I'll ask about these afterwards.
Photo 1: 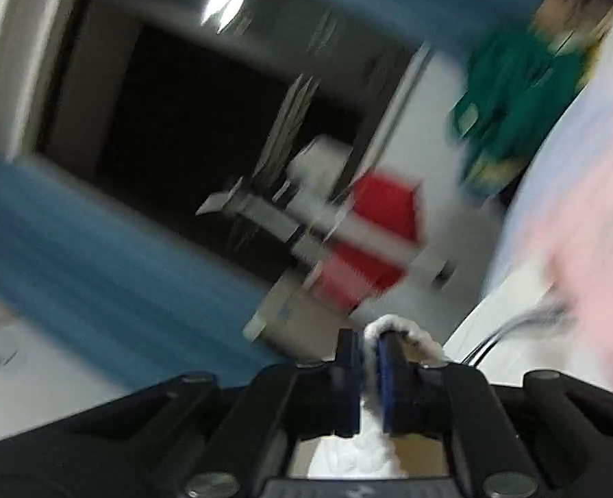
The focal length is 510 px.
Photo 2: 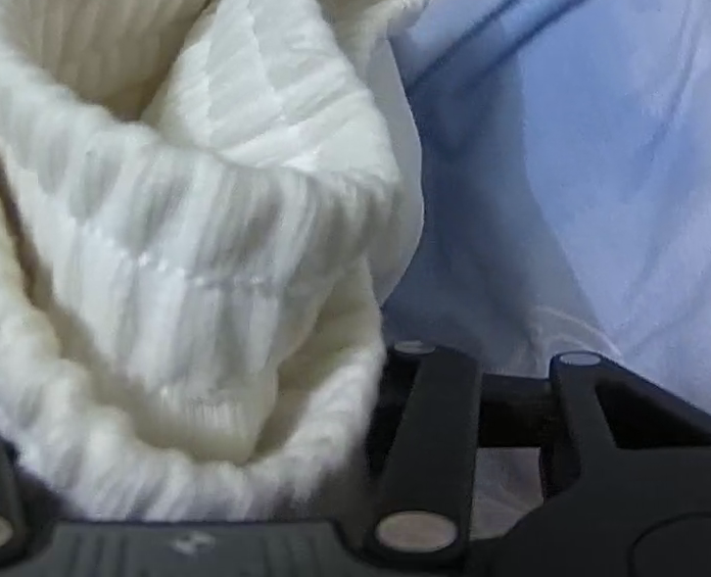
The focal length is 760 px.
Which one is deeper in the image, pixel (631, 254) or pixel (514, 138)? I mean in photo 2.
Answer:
Pixel (514, 138)
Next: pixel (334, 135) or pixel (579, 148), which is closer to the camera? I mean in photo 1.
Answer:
Pixel (579, 148)
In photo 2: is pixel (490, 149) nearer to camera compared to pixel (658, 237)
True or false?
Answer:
False
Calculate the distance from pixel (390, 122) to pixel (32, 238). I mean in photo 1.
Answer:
About 1.8 m
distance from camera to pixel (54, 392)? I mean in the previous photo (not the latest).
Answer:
About 2.2 m
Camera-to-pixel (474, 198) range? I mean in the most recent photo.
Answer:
About 0.3 m
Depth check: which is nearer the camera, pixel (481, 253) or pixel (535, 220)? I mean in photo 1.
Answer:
Pixel (535, 220)
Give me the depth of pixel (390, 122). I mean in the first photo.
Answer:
About 1.8 m
